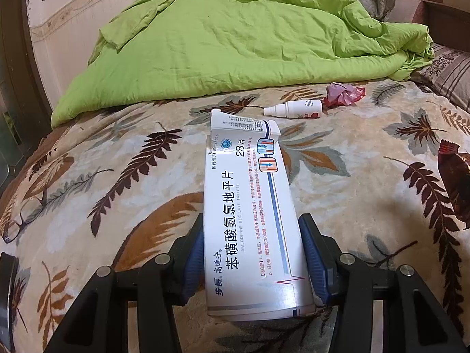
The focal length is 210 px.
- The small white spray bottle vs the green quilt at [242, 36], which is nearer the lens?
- The small white spray bottle
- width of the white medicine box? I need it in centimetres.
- 4.9 cm
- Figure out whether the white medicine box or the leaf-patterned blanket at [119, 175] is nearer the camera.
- The white medicine box
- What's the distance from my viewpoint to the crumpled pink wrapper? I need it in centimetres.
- 33.3 cm
